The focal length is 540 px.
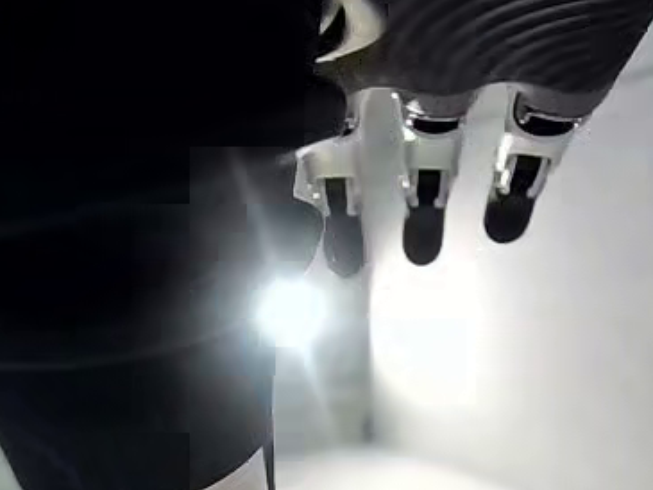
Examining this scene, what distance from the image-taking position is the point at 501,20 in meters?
0.063

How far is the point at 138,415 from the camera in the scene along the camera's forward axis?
7.4cm

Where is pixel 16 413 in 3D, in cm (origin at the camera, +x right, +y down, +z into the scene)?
(-3.8, 2.1, 7.1)

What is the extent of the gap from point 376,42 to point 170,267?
0.107ft

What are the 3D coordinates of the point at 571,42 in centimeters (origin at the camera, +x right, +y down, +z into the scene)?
(3.0, -2.5, 6.6)

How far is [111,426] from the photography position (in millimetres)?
73

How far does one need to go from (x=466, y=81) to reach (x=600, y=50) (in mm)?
18

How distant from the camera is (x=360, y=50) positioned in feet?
0.214

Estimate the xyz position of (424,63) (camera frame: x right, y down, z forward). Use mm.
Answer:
(12, -22, 69)

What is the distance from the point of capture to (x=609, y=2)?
0.202ft

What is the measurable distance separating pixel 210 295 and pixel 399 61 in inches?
1.44

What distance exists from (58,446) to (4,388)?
0.034ft

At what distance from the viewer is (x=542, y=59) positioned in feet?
0.225

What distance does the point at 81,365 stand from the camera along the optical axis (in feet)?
0.218

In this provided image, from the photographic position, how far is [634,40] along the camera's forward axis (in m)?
0.073

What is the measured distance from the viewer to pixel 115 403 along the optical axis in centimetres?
7.2

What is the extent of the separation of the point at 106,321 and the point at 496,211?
10.9 cm
